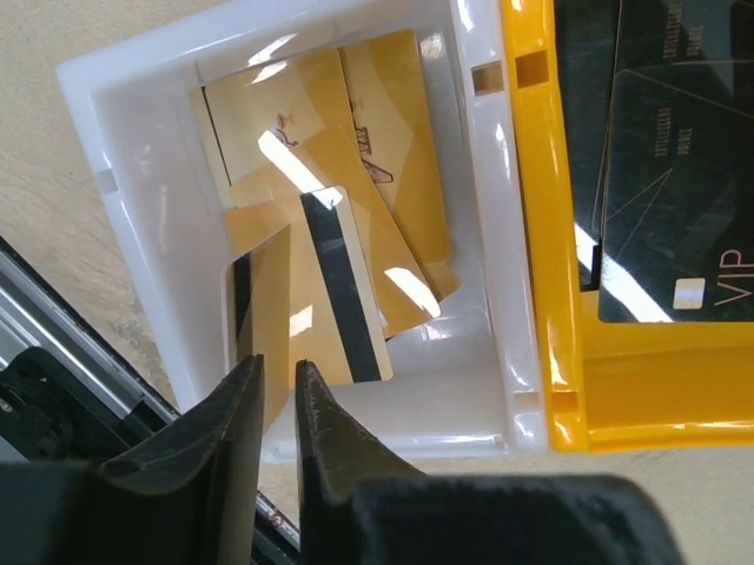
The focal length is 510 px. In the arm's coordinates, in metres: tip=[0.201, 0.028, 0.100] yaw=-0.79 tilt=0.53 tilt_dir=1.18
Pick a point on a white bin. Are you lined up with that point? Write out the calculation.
White bin: at (458, 406)
Spot straight below the gripper: (322, 288)
Offset right in the picture ~ 0.060 m
Offset up in the picture ~ -0.042 m
Picture right, in the arm's axes = (cos(yaw), sin(yaw)) = (cos(-0.79), sin(-0.79)) = (0.704, -0.710)
Picture up, in the arm's axes = (-sin(yaw), cos(yaw)) = (0.710, 0.704)
Move = offset right * picture right + offset up * picture up = 0.060 * (0.704, -0.710) + (-0.042) * (0.710, 0.704) = (0.012, -0.072) m
Target = tip + move = (0.201, 0.028) + (0.012, -0.072) = (0.213, -0.044) m
Length of the move = sqrt(0.012**2 + (-0.072)**2) = 0.073 m
Lined up (within 0.02 m)? 0.073 >= 0.02, so no
